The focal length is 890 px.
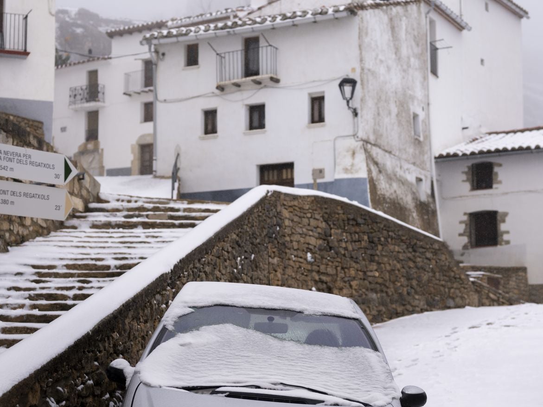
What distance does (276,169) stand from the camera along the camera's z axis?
25918mm

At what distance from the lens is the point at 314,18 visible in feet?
82.4

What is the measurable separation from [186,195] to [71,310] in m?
20.0

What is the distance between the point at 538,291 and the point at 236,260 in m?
18.3

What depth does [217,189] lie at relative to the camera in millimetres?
26451

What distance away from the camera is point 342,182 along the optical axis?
2436 centimetres

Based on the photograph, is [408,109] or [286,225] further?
[408,109]

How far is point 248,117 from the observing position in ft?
87.6

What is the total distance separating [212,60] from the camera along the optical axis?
90.0 feet

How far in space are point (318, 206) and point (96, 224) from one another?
4688 millimetres

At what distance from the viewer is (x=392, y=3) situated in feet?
85.7

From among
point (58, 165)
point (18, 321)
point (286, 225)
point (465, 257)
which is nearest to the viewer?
point (58, 165)

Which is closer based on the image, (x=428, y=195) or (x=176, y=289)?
(x=176, y=289)

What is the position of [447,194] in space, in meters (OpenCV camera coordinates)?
(5.91, -0.29, 29.92)

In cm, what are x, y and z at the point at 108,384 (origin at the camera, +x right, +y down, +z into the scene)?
(-126, 140, 685)

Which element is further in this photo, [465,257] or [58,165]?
[465,257]

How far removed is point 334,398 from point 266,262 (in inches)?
362

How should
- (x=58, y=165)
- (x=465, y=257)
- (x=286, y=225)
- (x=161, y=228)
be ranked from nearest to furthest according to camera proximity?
(x=58, y=165)
(x=161, y=228)
(x=286, y=225)
(x=465, y=257)

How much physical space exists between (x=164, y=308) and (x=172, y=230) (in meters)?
3.83

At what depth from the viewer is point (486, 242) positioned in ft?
97.1

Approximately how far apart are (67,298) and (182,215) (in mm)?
4925

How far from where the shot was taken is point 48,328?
6.37 m

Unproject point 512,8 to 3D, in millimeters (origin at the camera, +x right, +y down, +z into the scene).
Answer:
(9599, -7759, 35557)
